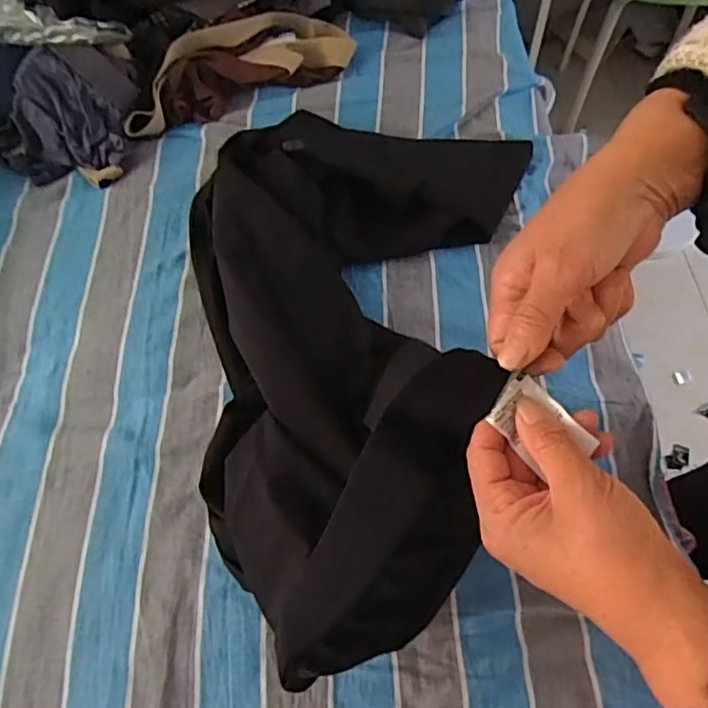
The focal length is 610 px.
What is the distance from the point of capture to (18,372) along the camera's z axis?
63.3 centimetres

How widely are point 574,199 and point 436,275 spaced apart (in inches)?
14.08

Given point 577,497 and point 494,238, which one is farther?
point 494,238

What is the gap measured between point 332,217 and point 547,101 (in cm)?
39.0

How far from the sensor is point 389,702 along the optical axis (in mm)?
488

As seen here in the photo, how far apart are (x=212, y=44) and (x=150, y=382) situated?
1.395 ft

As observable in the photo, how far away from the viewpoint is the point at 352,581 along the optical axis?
37.5 cm

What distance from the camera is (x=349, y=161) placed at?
2.200ft

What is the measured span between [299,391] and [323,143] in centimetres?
30.0

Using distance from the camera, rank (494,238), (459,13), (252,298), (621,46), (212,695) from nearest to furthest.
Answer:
(212,695)
(252,298)
(494,238)
(459,13)
(621,46)

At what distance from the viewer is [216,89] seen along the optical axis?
29.52 inches

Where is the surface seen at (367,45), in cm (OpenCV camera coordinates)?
(1.8, -40.4, 80.3)

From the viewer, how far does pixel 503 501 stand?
301 millimetres

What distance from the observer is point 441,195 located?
25.60 inches

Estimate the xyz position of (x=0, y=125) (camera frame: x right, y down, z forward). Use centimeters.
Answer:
(-43.8, -28.3, 77.4)

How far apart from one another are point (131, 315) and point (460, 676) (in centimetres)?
46.3

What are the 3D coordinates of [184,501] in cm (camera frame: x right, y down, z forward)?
(-15.3, 13.3, 55.8)

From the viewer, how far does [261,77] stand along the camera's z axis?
29.71 inches

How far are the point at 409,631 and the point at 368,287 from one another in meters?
0.352

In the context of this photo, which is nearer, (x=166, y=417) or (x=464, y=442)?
(x=464, y=442)

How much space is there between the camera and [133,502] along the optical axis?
0.562 m

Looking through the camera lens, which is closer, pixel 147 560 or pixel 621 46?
pixel 147 560

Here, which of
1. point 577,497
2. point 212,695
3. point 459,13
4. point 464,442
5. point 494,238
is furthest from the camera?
point 459,13
